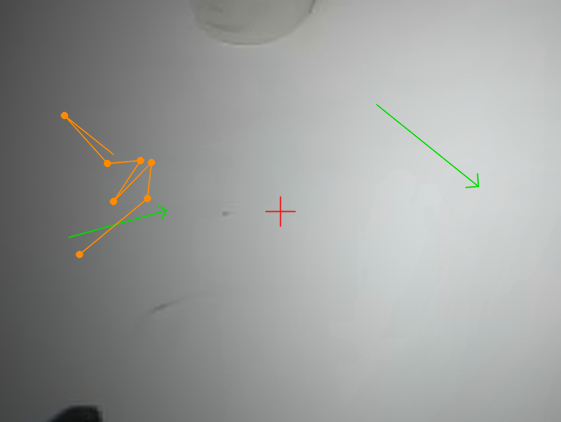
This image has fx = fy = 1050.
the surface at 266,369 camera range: 0.375 m
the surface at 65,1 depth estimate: 0.509 m
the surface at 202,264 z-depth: 0.407 m
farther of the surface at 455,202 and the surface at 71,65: The surface at 71,65
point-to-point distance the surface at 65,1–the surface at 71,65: 0.043 m
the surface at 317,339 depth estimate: 0.379 m
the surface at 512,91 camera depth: 0.433 m
